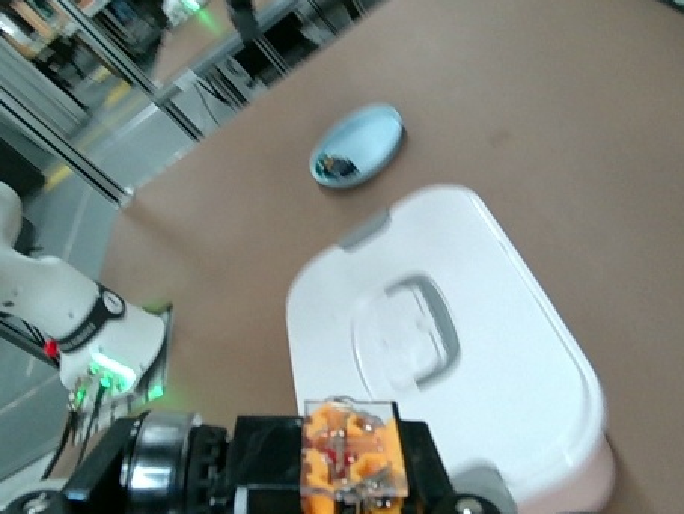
Is the box near [461, 338] nearer to the point the photo was taken from than pixel [300, 207]?
yes
depth of the blue plate near [356, 146]
(Unit: centimeters) Tell me briefly.
About 100.2cm from the camera.
Would you say pixel [384, 45] lies more than 50cm from where the camera is?
yes
how far is pixel [384, 45] from the blue plate near [356, 146] in real life
(Unit: centimeters) Answer in a sentence.
My estimate is 34.0cm.
